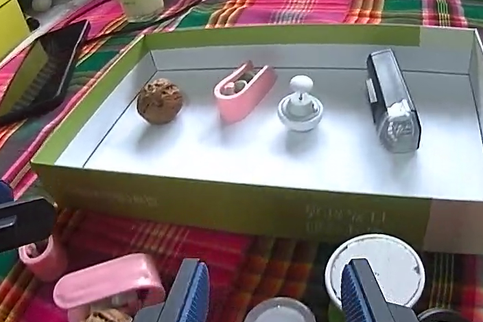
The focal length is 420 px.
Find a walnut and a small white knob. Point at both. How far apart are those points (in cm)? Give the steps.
Walnut: pixel (159, 100), depth ≈ 25.7 cm
Small white knob: pixel (300, 108), depth ≈ 23.1 cm
Offset across the image ≈ 8.6 cm
Depth offset = 25.7 - 23.1 = 2.6 cm
Straight-line distance = √(offset across the image² + depth offset²) = √(8.6² + 2.6²) = 9.0 cm
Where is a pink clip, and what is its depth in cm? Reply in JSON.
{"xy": [245, 91], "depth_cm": 25.3}
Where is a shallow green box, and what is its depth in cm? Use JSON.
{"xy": [274, 210], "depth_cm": 17.4}
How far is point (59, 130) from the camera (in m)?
0.230
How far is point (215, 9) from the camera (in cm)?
40.7
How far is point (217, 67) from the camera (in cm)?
30.7
